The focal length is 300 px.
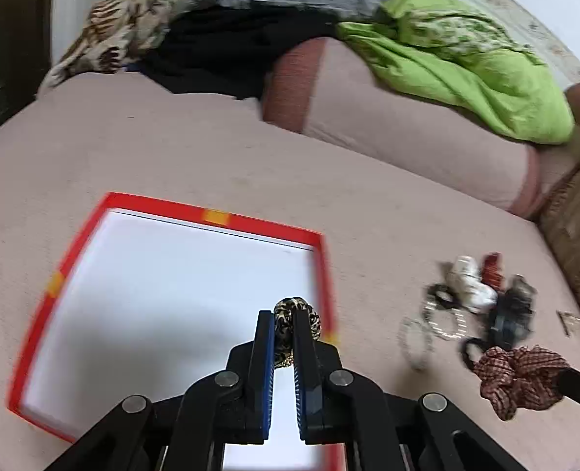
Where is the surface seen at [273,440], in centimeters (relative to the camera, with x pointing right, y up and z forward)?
(-1.3, -16.5, 20.0)

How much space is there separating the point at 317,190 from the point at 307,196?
28 mm

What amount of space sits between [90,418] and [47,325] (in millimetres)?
92

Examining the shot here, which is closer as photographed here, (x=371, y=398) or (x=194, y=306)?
(x=371, y=398)

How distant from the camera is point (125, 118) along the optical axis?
0.470 metres

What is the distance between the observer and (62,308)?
214 millimetres

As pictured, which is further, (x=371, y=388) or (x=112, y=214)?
(x=112, y=214)

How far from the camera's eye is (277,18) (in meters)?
0.563

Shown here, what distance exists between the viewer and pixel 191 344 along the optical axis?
241 millimetres

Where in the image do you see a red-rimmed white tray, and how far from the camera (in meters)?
(169, 305), 0.260 meters

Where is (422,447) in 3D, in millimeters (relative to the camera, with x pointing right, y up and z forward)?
(36, -57, 60)

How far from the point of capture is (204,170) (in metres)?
0.428

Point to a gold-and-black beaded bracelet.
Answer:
[283, 327]

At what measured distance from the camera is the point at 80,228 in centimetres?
29.1

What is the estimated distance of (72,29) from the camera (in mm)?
670

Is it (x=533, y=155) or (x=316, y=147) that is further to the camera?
(x=533, y=155)

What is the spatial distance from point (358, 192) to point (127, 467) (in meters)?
0.498

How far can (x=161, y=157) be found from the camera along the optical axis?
42.1 cm

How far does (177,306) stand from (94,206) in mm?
185
